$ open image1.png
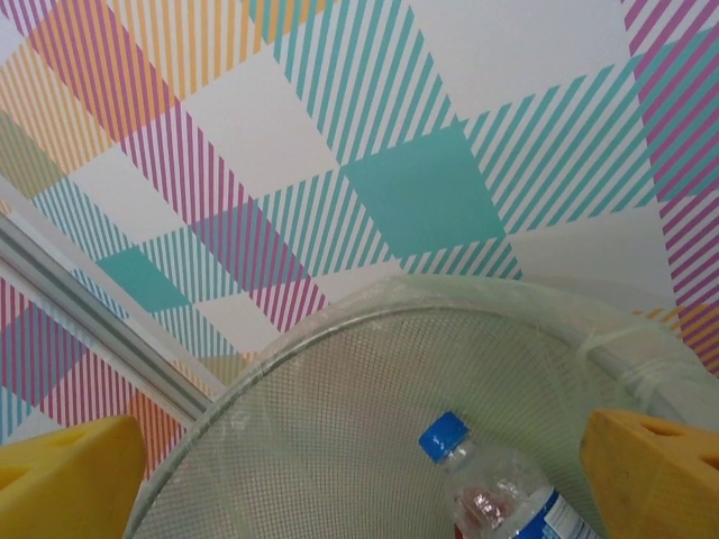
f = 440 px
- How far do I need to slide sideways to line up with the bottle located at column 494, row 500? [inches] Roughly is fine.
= right by 3
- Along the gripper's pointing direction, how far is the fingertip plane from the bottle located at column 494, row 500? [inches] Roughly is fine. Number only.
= 4
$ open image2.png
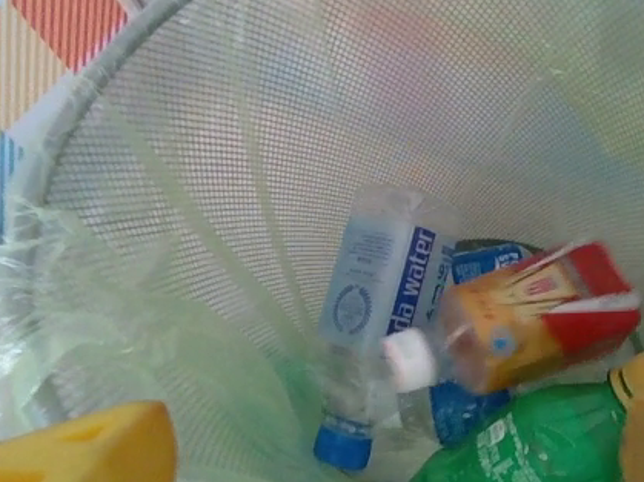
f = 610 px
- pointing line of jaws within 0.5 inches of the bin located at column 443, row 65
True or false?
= false
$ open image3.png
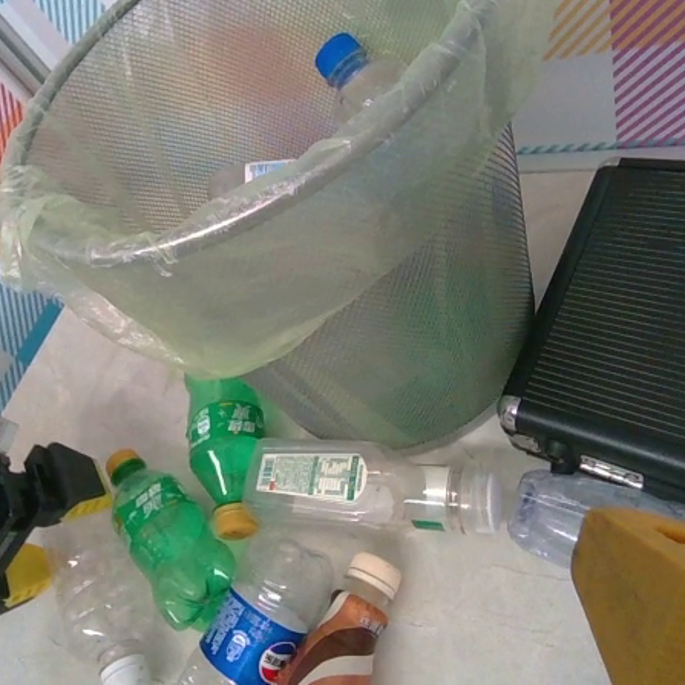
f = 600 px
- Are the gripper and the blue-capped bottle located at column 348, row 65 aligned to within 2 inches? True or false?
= false
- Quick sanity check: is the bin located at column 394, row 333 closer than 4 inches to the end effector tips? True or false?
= false
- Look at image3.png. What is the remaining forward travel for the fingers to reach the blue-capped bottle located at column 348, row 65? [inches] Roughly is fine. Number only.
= 14
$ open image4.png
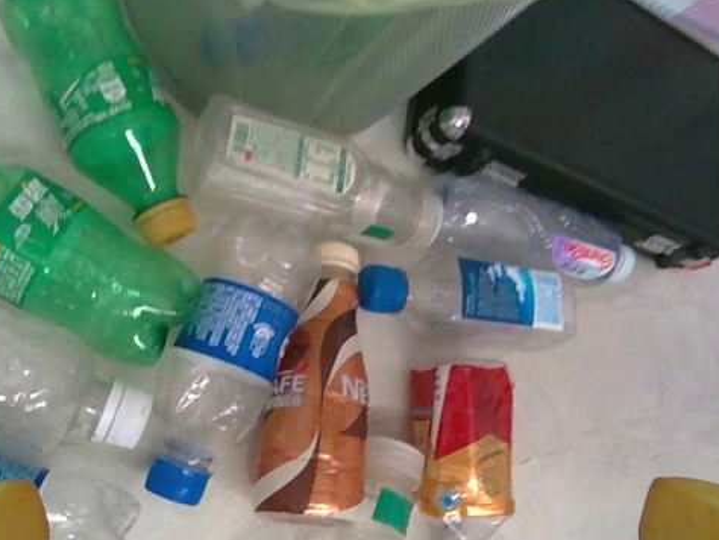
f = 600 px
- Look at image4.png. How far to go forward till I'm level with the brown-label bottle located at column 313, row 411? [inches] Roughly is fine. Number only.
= 7
